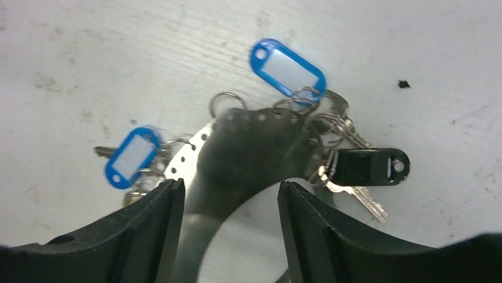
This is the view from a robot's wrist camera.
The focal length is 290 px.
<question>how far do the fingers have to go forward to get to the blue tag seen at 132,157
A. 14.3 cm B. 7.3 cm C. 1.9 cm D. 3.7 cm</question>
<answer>D</answer>
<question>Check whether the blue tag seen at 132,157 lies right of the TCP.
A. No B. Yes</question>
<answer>A</answer>
